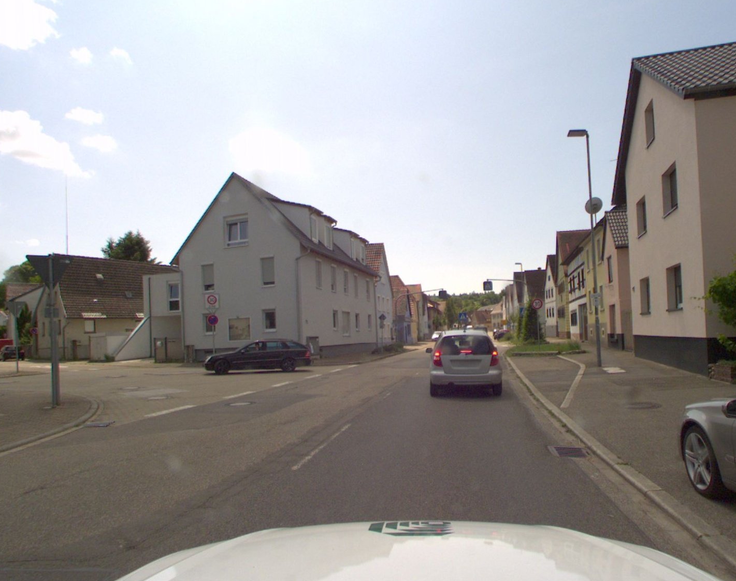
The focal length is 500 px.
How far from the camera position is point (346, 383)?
50.8 feet

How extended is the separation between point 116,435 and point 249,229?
23917 millimetres

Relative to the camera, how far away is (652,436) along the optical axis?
21.1 ft

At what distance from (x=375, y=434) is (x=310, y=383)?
869 centimetres

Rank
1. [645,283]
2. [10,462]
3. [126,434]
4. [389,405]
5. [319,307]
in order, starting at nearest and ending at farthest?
1. [10,462]
2. [126,434]
3. [389,405]
4. [645,283]
5. [319,307]

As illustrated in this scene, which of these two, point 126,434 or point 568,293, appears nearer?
point 126,434

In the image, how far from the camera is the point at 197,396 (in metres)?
13.1

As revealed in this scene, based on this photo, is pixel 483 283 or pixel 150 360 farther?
pixel 483 283

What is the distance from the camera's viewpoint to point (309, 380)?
1738cm

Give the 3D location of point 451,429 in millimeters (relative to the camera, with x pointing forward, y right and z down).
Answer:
(7732, 1343, 2176)

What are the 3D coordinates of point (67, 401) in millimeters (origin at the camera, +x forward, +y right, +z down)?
(12197, -7035, 2616)

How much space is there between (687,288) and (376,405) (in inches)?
355

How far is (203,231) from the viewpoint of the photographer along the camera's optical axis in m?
32.4

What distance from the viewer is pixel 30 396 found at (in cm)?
1367

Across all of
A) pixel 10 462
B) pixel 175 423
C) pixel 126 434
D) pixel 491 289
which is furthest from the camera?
pixel 491 289

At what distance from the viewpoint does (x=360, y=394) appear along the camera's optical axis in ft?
40.7

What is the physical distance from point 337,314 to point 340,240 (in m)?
7.29

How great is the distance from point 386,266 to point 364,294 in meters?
10.2

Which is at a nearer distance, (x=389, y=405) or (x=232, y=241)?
(x=389, y=405)

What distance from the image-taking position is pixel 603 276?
97.7 feet

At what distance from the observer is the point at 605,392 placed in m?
10.7

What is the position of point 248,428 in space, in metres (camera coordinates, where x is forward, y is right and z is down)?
(8.31, -1.94, 2.27)

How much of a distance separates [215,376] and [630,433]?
55.3 feet
